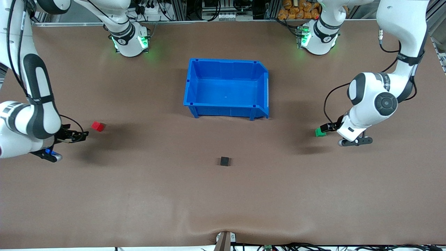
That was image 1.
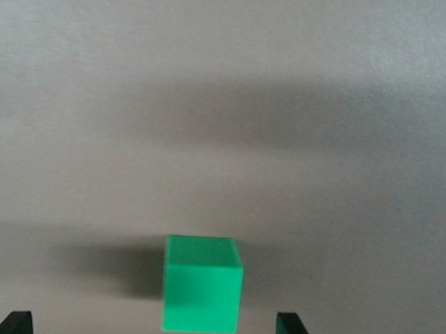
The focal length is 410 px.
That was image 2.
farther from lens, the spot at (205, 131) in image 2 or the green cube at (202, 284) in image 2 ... the spot at (205, 131) in image 2
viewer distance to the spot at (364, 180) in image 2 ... 215 mm
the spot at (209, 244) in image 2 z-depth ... 200 mm
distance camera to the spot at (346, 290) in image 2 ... 226 mm
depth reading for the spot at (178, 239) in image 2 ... 204 mm
